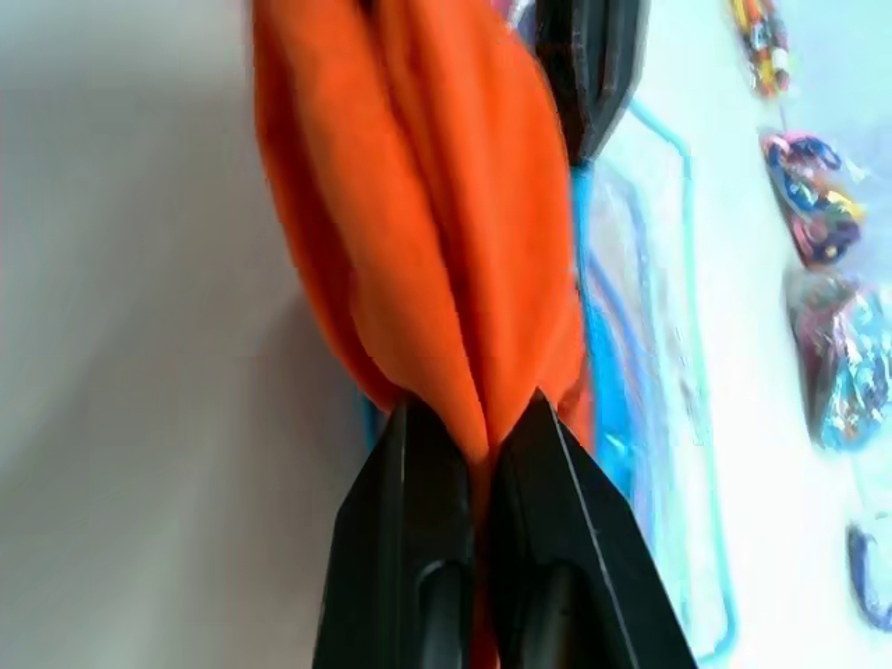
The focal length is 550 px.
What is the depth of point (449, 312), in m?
0.07
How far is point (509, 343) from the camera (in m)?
0.07
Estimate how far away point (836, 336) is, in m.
0.48
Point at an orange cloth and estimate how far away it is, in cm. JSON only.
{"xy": [410, 126], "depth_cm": 6.9}
